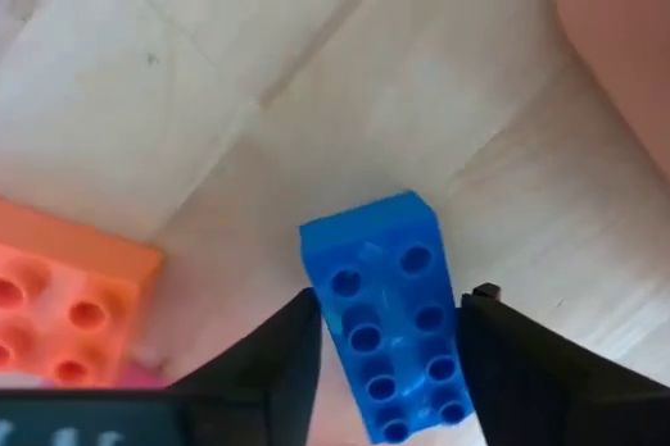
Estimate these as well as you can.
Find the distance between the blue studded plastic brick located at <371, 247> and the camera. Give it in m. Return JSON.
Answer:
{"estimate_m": 0.094}
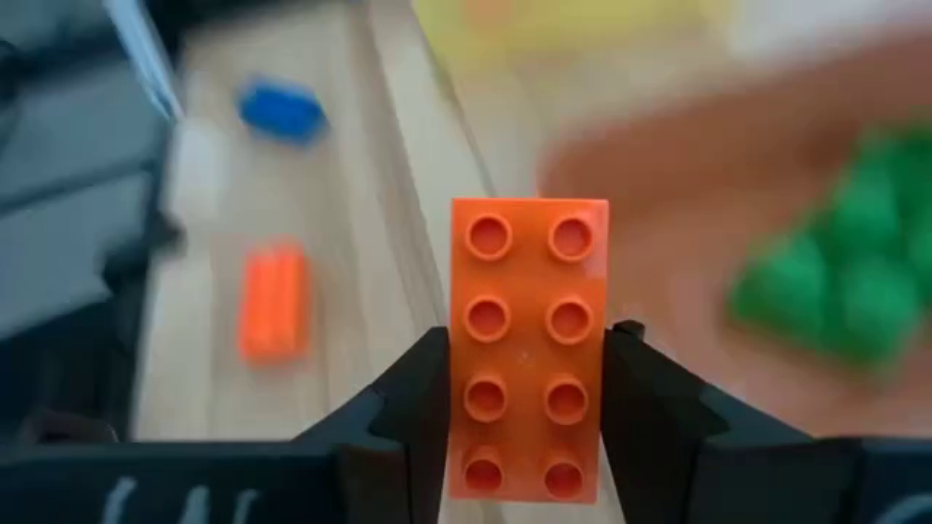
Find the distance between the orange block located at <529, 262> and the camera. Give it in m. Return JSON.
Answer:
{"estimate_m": 0.094}
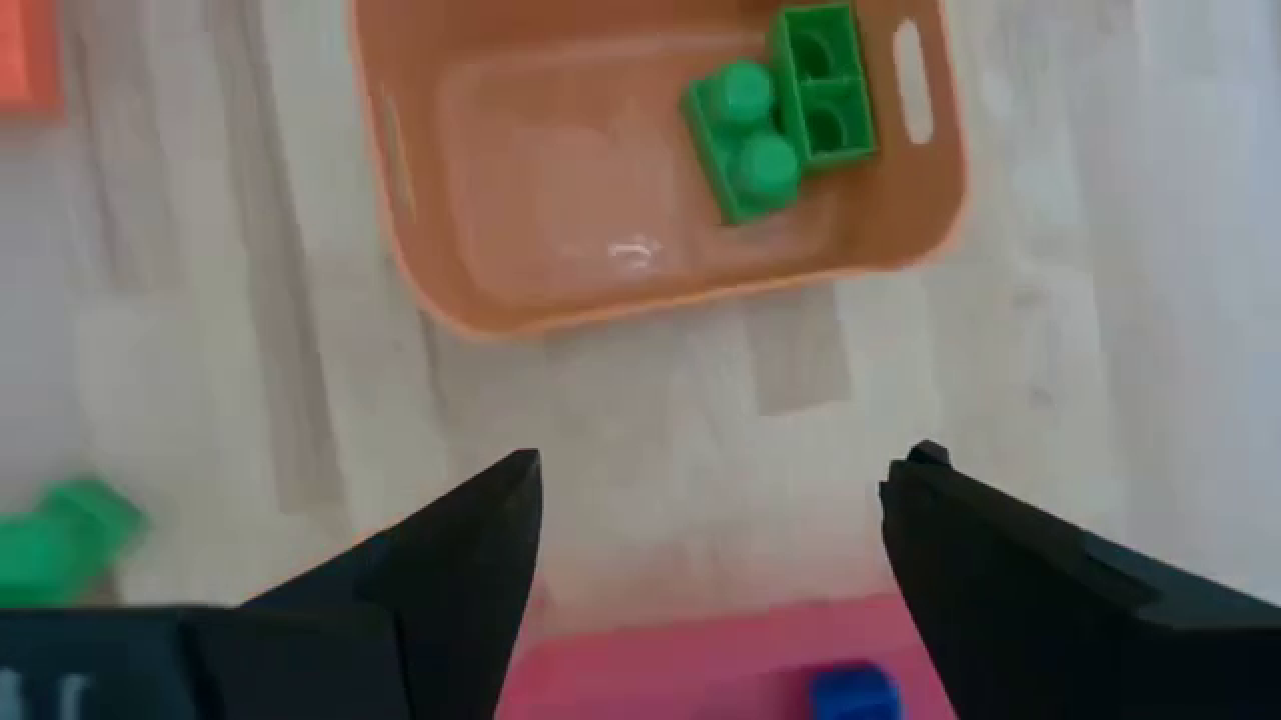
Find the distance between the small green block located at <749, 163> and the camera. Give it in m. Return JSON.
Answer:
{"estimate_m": 0.258}
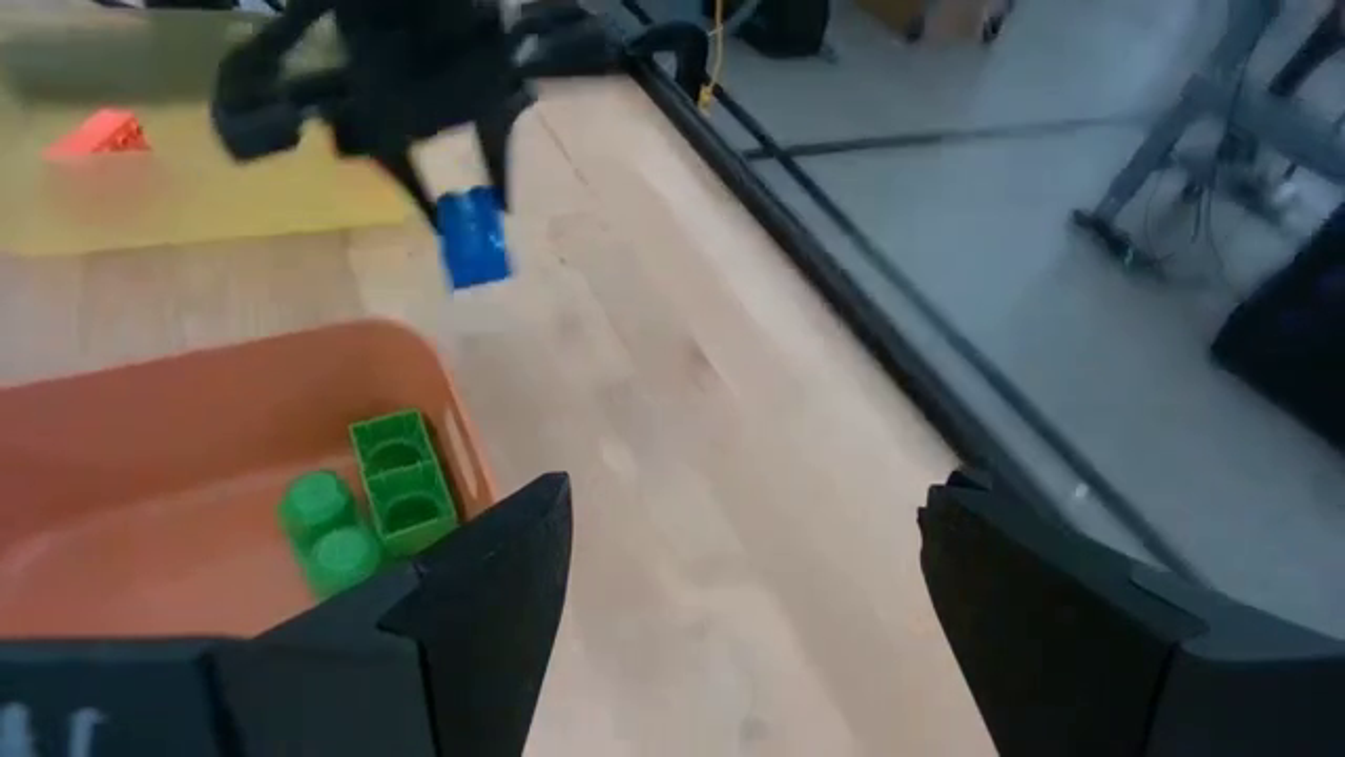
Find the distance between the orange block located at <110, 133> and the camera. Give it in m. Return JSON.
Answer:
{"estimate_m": 0.416}
